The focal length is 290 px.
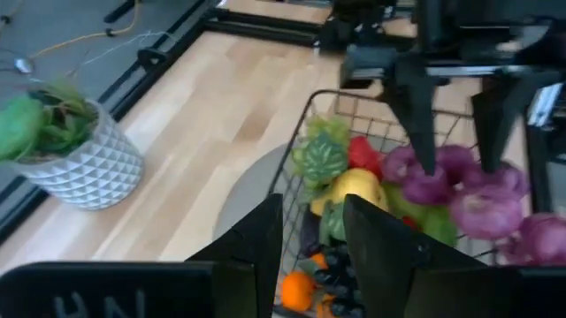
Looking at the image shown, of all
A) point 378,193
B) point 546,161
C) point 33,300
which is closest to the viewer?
point 33,300

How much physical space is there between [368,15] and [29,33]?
3.291m

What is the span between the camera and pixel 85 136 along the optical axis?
15.11 inches

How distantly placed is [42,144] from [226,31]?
0.519 m

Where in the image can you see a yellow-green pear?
(359, 187)

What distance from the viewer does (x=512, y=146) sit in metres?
0.479

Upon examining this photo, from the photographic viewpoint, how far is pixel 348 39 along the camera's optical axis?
0.639m

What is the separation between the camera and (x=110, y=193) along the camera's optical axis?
0.445 metres

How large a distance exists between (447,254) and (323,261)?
11.92 inches

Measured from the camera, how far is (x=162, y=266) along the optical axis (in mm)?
37

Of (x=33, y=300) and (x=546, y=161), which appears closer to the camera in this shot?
(x=33, y=300)

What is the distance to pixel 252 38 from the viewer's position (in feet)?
2.394

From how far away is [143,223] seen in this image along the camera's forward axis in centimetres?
44.8

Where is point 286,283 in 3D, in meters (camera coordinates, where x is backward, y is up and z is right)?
(-0.346, -0.148, 0.002)

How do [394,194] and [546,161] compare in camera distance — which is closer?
[394,194]

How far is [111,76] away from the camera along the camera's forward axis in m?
2.161

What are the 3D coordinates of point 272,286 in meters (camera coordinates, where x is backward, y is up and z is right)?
(-0.083, -0.036, -0.004)
